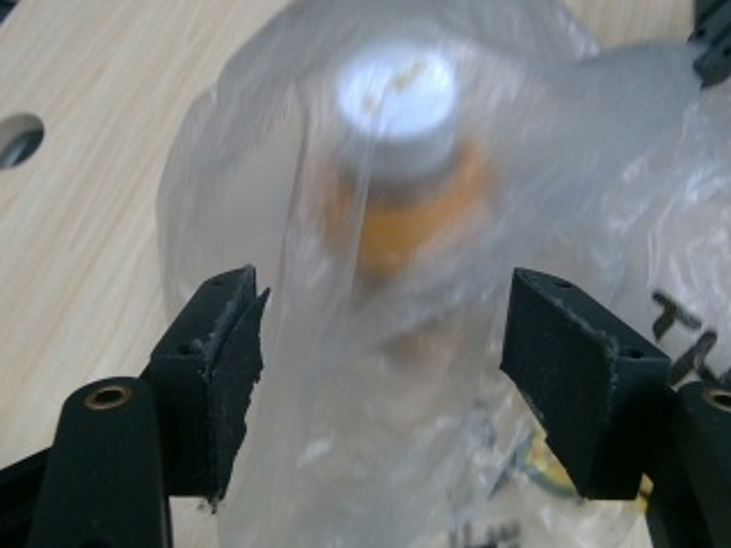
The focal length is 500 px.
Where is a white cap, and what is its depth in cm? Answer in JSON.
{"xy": [396, 81], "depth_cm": 11.8}
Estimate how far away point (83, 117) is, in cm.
35.6
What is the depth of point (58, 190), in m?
0.332
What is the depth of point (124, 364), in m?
0.278
